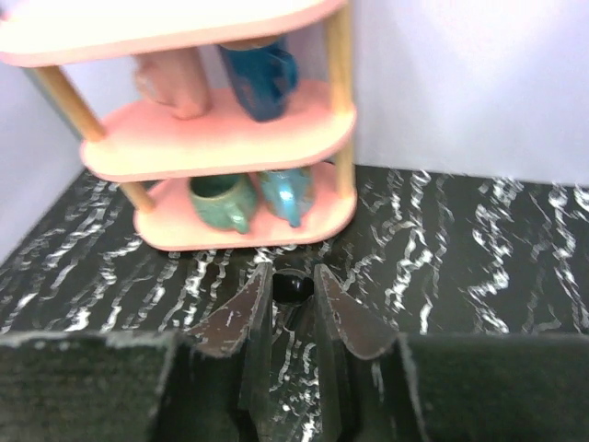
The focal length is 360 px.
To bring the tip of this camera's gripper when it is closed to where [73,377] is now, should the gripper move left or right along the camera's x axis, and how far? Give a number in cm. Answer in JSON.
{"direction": "left", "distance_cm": 1.8}

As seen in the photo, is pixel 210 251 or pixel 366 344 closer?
pixel 366 344

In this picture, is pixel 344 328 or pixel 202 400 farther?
pixel 344 328

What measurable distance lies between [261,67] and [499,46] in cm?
30.8

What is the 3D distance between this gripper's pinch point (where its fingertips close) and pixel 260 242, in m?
0.44

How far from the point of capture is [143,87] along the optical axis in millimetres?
442

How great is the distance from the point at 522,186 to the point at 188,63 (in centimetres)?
56.2

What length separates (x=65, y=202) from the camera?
747 mm

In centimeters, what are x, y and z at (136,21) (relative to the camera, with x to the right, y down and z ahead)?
(-15.9, -20.0, 35.0)

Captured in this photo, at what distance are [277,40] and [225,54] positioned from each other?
0.06 metres

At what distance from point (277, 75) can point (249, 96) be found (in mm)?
45

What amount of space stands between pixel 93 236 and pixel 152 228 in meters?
0.14

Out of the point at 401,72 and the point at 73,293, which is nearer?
the point at 401,72

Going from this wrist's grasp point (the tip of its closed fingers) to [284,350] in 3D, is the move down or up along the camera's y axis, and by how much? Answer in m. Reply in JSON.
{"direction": "down", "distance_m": 0.154}

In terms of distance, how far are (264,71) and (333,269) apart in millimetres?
302

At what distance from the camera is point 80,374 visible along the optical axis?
0.105 ft

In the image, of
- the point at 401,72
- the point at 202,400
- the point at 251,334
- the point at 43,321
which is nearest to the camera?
the point at 202,400

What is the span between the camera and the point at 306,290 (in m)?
0.15

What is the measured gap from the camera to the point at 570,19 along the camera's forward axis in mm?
416

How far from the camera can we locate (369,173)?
0.68 metres

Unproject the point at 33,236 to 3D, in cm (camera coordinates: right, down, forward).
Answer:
(-51.9, 2.2, 70.0)

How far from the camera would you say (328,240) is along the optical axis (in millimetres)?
598

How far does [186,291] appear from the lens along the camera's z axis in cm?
57.7

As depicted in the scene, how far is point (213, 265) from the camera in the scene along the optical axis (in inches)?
23.60

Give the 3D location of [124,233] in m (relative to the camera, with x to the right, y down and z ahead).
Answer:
(-0.324, 0.016, 0.671)

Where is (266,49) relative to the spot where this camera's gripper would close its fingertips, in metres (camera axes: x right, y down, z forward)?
(-0.034, -0.217, 0.255)

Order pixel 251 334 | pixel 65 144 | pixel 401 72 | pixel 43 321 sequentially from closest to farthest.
pixel 251 334 < pixel 401 72 < pixel 43 321 < pixel 65 144
